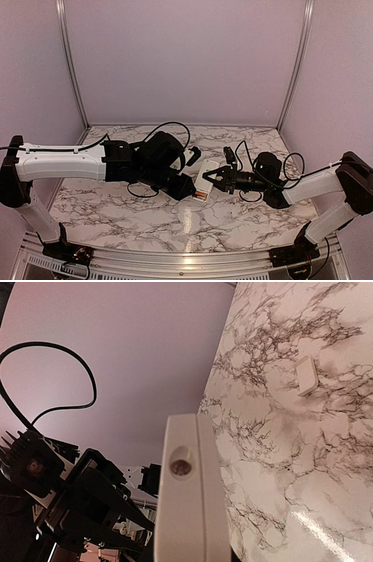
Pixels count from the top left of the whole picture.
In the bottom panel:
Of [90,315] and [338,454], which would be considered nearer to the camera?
[338,454]

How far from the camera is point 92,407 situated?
71.1cm

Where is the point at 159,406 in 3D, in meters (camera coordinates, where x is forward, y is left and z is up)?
(0.751, 0.082, 0.053)

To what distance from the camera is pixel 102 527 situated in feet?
0.451

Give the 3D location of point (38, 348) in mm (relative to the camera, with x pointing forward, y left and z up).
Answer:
(620, 569, 284)

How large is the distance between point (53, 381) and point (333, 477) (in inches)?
33.65

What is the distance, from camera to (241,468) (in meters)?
0.356

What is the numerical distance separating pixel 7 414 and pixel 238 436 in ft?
2.992

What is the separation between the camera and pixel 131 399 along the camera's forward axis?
28.65 inches

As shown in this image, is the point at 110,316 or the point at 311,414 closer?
the point at 311,414

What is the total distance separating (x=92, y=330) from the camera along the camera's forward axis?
64.8 centimetres

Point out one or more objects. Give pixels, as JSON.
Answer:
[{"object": "round emitter window", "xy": [179, 460]}]

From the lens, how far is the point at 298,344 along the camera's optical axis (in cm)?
27.4

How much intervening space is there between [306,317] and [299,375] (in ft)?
0.352

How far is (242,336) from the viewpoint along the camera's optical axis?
0.490 meters

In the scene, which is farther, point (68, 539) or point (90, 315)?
point (90, 315)

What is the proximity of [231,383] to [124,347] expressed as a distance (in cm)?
42.0

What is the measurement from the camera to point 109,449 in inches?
29.78
